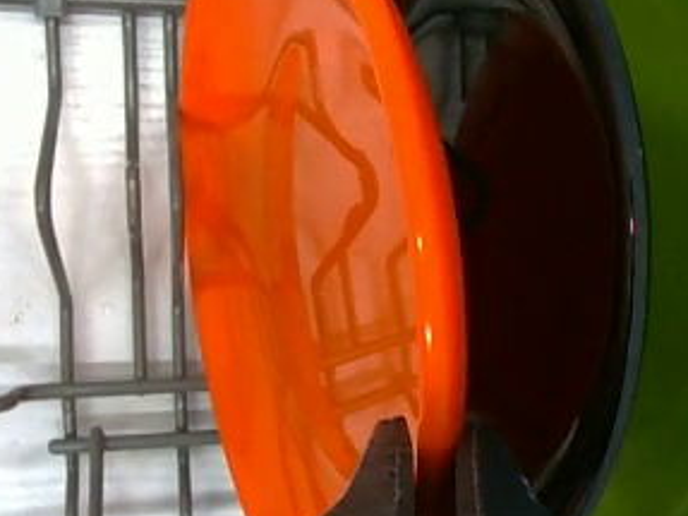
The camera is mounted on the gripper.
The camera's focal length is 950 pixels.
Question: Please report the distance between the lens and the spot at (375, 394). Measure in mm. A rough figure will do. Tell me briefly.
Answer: Around 179 mm.

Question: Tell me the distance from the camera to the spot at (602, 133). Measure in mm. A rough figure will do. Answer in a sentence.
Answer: The depth is 134 mm.

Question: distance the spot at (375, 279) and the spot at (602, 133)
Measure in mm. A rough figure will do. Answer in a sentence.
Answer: I'd say 57 mm.

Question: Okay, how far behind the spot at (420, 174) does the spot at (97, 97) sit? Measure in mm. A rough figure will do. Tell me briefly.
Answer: Just about 120 mm.

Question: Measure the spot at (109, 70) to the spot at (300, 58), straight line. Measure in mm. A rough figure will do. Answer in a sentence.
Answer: It comes to 84 mm.

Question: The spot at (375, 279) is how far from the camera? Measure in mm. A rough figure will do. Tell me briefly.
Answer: Close to 177 mm.

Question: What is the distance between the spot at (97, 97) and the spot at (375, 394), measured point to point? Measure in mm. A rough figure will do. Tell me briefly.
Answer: Straight line: 122 mm.

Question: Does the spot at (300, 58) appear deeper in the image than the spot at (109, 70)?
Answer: nope

